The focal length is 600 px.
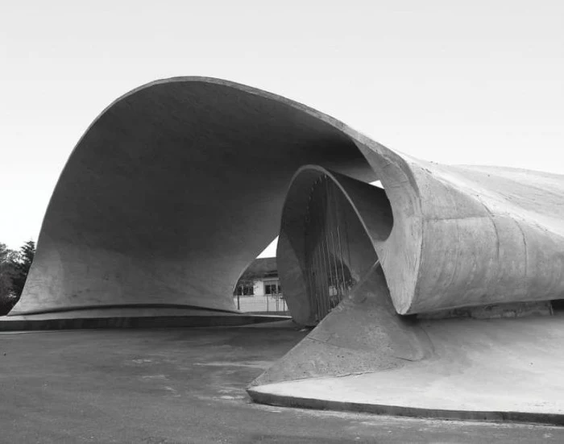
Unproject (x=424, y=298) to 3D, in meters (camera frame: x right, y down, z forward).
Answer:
(2.27, 1.22, 9.62)

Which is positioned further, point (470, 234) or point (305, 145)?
point (305, 145)

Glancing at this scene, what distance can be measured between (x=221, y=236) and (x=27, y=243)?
27.3m

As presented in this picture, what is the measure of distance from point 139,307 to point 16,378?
52.3 ft

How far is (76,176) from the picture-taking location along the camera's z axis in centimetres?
2173

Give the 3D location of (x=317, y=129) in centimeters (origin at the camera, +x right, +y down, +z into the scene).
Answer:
(83, -215, 1398)

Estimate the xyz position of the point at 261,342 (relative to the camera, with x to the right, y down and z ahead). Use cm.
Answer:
(-56, 328, 1645)

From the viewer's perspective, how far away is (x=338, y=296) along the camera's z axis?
60.5 ft

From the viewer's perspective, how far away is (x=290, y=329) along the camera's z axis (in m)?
20.4

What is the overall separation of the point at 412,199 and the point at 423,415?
403cm

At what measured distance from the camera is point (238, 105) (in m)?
14.7

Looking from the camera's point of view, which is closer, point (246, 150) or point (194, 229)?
point (246, 150)

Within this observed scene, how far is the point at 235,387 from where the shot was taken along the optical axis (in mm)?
9125

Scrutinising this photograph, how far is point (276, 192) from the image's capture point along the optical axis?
2367cm

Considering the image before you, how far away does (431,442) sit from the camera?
5.38 metres

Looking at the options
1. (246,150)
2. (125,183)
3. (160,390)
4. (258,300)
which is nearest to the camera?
(160,390)

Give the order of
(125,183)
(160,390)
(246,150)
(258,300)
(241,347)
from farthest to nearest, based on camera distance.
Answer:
(258,300) > (125,183) > (246,150) > (241,347) > (160,390)

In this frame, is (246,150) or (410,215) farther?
(246,150)

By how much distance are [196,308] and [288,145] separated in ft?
42.8

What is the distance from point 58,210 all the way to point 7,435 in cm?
1833

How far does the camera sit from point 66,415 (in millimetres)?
6789

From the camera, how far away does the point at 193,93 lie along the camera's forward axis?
49.5 ft

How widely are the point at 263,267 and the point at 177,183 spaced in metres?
37.3
